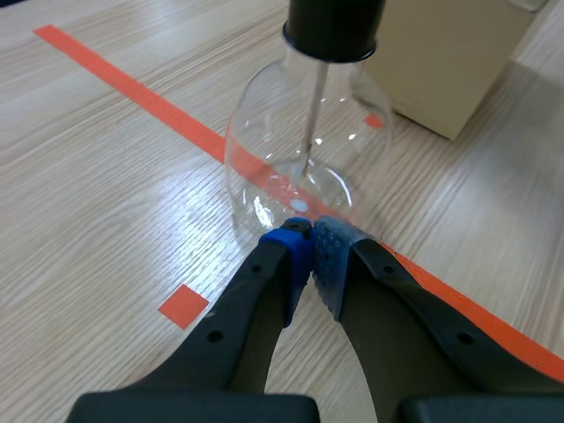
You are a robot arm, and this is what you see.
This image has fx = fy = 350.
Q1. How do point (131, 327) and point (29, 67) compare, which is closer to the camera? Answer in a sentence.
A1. Out of point (131, 327) and point (29, 67), closest to the camera is point (131, 327).

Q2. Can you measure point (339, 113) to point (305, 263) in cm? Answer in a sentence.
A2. Measured in 3D, the distance from point (339, 113) to point (305, 263) is 7.5 cm.

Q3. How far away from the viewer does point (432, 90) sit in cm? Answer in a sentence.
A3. In this image, the depth of point (432, 90) is roughly 26.8 cm.

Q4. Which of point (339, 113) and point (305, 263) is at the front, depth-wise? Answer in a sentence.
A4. In the depth comparison of point (339, 113) and point (305, 263), the closer one is point (305, 263).

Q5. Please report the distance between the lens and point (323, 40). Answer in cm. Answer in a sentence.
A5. The depth of point (323, 40) is 13.1 cm.

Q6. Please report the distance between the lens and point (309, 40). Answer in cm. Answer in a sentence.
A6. Relative to the camera, point (309, 40) sits at a depth of 13.2 cm.

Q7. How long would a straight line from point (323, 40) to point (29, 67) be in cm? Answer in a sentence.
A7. distance from point (323, 40) to point (29, 67) is roughly 30.8 cm

